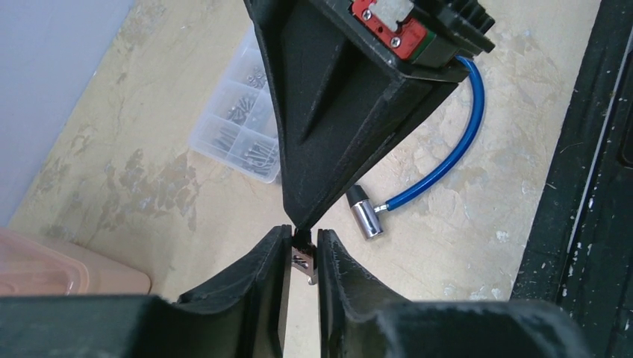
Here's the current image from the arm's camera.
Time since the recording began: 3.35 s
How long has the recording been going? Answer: 3.35 s
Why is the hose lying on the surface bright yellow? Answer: It isn't yellow; it's blue.
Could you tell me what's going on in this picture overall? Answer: A black, tapered gripper reaches down over a worn, pale surface, with its tip near a small metallic piece between dark fingers at the bottom. Around it are a clear compartment box, a blue hose with a metal end, and part of a pinkish bin. A dark object runs along the right side.
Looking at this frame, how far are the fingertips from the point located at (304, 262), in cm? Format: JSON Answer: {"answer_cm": 1.6}
